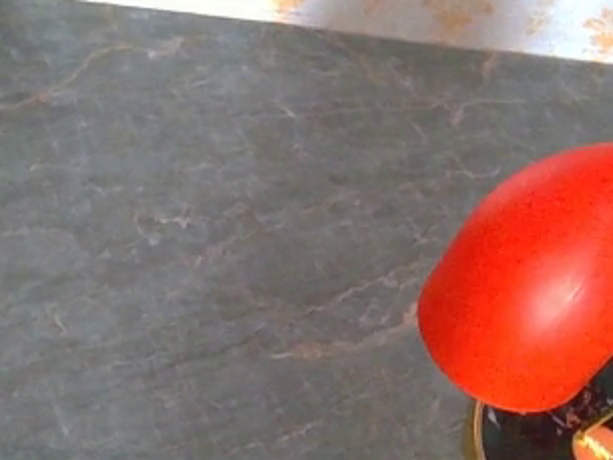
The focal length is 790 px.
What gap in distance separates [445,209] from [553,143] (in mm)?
129

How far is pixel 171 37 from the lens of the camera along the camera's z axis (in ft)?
2.12

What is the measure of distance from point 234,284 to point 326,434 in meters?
0.12

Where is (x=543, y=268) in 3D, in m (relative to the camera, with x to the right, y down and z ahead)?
(0.083, 0.014, 0.283)

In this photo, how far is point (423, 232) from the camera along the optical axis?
57.0 cm

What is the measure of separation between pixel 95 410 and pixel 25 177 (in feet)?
0.59

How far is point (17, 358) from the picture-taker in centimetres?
44.8

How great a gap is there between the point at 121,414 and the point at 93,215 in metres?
0.14

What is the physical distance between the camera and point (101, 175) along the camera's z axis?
543mm

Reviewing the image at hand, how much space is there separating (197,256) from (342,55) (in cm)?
24.2

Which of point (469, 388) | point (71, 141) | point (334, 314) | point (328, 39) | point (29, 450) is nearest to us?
point (469, 388)

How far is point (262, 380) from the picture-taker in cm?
47.1

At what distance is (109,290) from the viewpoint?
48.9cm

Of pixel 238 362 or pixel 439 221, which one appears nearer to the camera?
pixel 238 362

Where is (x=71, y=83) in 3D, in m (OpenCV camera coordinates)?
(-0.175, -0.108, 0.592)

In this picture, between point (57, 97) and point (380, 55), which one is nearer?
point (57, 97)

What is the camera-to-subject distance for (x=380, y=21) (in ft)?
2.25

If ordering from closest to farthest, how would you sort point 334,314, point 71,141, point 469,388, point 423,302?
1. point 469,388
2. point 423,302
3. point 334,314
4. point 71,141

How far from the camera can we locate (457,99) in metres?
0.67

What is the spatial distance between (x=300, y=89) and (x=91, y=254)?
0.23 meters

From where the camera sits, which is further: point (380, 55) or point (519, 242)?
point (380, 55)

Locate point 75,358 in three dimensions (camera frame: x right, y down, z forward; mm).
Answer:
(-137, 76, 456)

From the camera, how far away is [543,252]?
282mm
